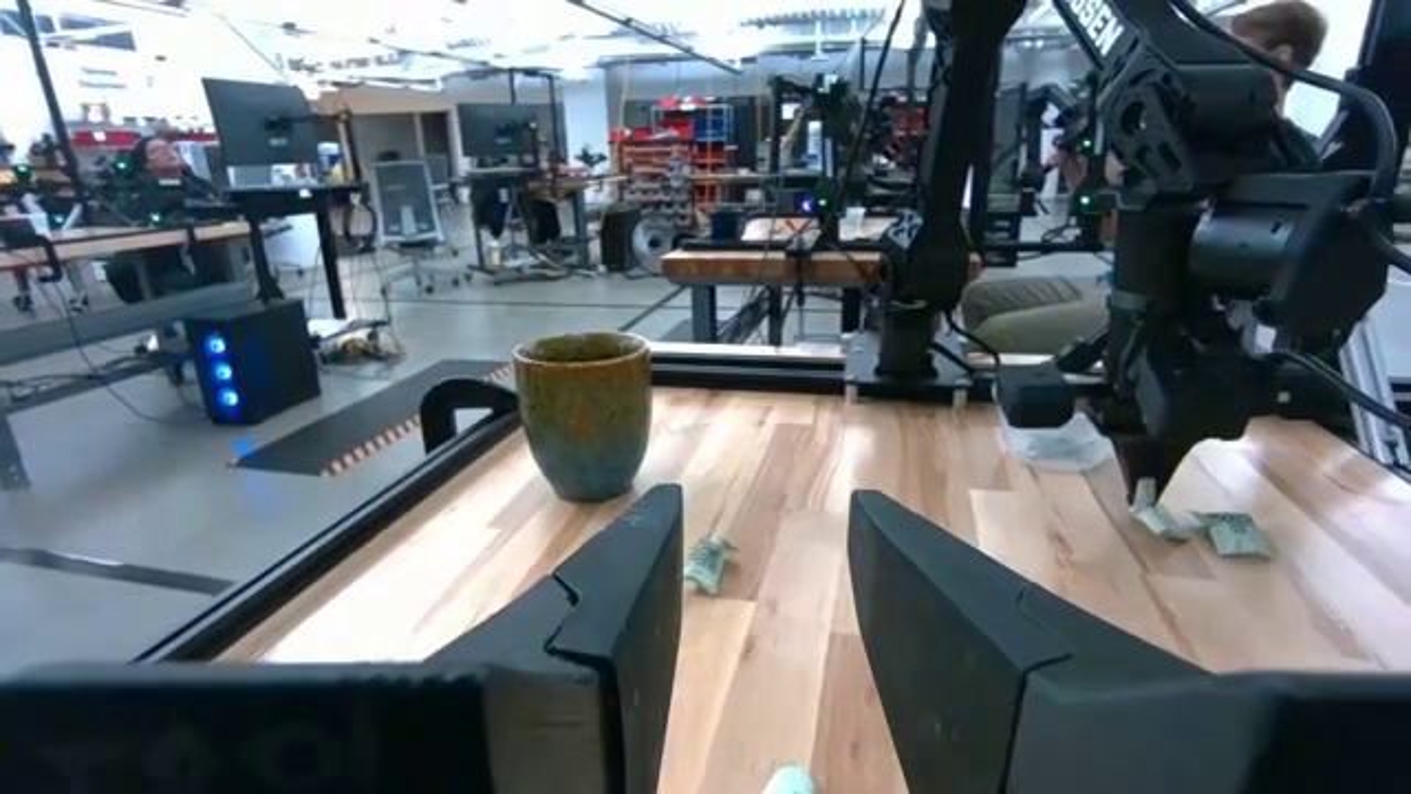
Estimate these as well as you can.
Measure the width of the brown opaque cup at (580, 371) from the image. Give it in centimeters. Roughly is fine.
9
